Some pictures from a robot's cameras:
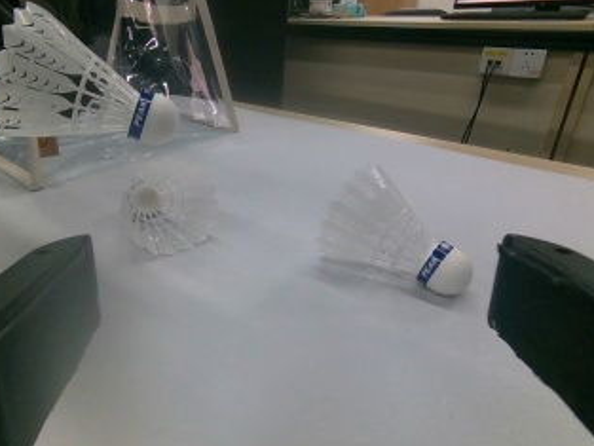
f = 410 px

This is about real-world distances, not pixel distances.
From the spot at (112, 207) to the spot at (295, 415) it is 9.0 in.
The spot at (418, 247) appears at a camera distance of 9.2 in.
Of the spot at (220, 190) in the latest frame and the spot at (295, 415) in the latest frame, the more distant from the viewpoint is the spot at (220, 190) in the latest frame.
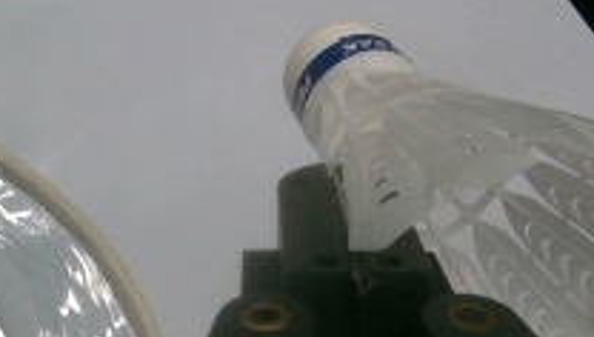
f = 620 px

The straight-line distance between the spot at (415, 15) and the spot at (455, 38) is 1.5 in.
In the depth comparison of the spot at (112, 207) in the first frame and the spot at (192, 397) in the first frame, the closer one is the spot at (192, 397) in the first frame.
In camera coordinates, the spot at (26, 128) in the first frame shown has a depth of 7.5 in.
